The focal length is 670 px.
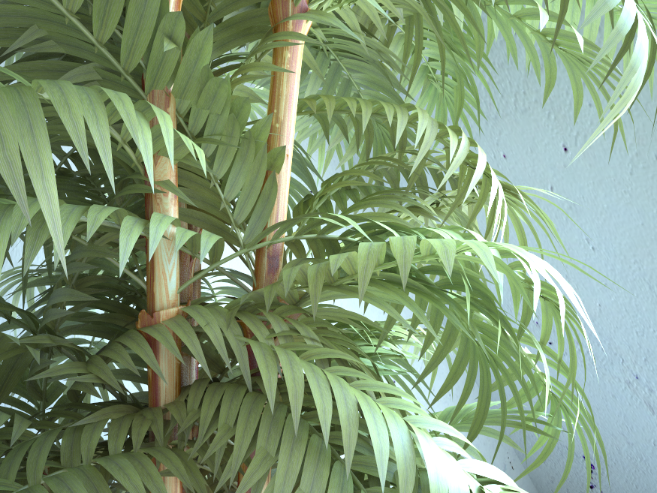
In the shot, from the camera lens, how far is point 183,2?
59 cm

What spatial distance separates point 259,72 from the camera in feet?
2.11

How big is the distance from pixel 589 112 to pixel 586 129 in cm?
4

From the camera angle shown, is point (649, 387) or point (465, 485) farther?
point (649, 387)

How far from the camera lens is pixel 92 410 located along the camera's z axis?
0.51m

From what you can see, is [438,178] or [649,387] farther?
[649,387]

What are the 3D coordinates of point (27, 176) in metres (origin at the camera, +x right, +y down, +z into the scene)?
(-0.29, -0.07, 0.66)

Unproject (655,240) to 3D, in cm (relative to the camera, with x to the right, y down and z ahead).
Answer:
(68, -1, 136)

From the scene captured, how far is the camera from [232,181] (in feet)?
1.75

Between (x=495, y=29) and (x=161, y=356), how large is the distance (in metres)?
0.51

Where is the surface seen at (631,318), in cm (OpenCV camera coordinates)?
(71, 17, 154)

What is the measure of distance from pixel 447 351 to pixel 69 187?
1.26 ft

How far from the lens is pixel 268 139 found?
0.55 meters

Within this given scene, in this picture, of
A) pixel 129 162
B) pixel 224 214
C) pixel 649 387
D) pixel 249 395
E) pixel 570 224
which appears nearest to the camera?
pixel 249 395

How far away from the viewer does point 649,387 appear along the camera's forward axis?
5.35 ft

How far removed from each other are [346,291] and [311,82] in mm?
352

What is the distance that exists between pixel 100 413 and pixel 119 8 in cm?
28

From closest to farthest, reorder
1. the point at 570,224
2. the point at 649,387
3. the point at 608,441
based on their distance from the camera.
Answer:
the point at 570,224
the point at 649,387
the point at 608,441

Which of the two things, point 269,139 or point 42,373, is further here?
point 269,139

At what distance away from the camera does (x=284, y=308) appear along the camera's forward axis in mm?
525

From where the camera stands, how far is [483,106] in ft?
4.85

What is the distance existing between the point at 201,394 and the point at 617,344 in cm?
140

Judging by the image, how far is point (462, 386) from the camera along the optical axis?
7.13 feet
